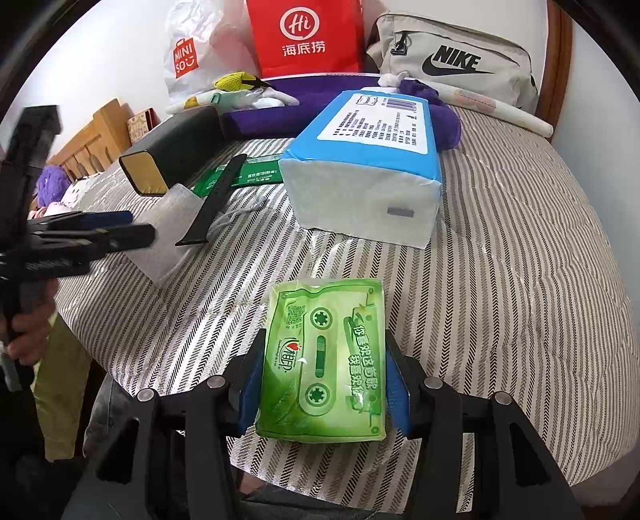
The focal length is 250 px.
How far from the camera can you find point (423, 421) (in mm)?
63

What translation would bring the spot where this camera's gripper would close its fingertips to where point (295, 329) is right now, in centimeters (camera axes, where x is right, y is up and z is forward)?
(-1.4, 1.2, -2.5)

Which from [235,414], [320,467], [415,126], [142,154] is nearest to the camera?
[235,414]

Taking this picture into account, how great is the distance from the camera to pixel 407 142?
0.395 ft

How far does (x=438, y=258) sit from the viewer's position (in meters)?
0.146

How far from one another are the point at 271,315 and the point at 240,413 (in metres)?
0.050

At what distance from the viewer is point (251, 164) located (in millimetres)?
223

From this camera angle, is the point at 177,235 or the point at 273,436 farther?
the point at 177,235

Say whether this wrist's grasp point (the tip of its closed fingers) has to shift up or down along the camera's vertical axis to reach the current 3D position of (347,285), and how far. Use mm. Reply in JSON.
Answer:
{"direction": "up", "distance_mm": 30}

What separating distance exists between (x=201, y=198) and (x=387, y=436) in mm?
230

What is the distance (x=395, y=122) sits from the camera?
0.452ft

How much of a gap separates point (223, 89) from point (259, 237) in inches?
11.72

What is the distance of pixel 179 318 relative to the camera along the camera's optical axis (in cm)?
13.8

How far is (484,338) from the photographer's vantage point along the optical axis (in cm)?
11.5

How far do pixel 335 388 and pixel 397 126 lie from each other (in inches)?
5.99

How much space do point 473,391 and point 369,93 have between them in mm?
246

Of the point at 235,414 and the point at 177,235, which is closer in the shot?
the point at 235,414

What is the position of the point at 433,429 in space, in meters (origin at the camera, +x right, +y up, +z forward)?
(0.031, -0.045, 0.054)

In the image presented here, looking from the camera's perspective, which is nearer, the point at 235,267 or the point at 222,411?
the point at 222,411

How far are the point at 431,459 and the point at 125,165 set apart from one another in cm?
34.0

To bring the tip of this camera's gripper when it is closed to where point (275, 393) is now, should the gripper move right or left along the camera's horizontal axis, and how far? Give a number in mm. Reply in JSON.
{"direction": "left", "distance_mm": 21}

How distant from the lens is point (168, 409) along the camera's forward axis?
6.2 cm

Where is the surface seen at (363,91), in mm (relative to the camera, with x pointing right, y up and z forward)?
(37, 176, 191)

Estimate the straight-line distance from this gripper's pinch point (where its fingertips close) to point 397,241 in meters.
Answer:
0.074

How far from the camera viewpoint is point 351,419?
80mm

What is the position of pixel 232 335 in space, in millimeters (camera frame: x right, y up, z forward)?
(-53, -36, 130)

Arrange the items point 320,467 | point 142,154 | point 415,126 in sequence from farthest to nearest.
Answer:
1. point 142,154
2. point 415,126
3. point 320,467
